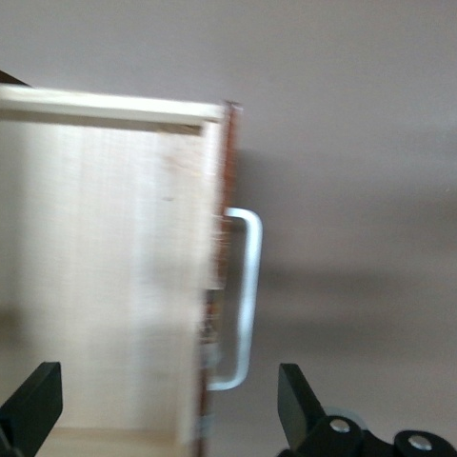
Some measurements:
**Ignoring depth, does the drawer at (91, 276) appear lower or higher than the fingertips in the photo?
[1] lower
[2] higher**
[2] higher

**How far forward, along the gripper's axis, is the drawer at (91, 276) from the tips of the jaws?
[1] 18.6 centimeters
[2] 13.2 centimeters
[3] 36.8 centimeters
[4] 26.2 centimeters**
[1] 18.6 centimeters

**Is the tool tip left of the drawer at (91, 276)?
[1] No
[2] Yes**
[1] No

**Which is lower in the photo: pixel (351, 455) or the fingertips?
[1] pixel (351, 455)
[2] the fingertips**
[1] pixel (351, 455)

